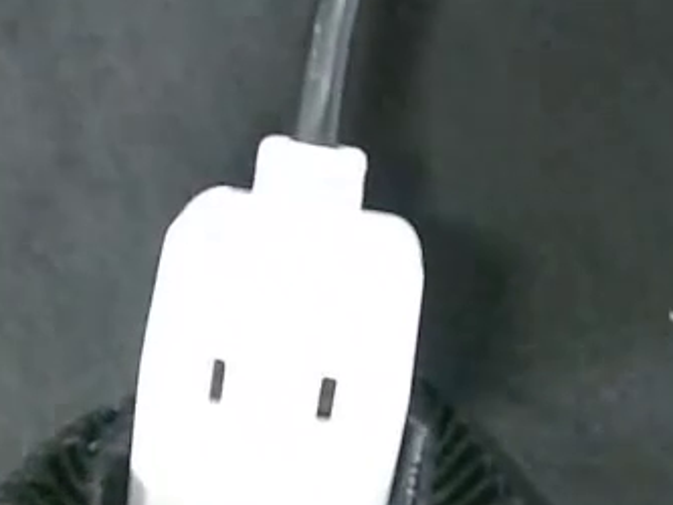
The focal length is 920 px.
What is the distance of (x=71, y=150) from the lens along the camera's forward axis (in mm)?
116

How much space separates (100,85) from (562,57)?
0.181ft

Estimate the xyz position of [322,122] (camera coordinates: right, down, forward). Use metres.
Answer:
(-0.002, -0.015, 0.106)

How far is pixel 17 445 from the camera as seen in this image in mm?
134

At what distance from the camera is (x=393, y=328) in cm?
10.4

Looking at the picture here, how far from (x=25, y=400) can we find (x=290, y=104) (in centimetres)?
5.9

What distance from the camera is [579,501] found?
0.134 m

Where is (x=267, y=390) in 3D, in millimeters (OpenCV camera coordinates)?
(-8, 16, 105)

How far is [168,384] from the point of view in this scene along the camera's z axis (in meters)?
0.107

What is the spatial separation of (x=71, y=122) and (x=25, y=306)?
28mm

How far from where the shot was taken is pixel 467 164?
4.51 inches

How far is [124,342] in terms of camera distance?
0.126 metres

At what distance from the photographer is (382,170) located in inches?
4.54

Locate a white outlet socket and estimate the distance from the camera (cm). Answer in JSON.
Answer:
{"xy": [275, 368], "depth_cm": 10.5}
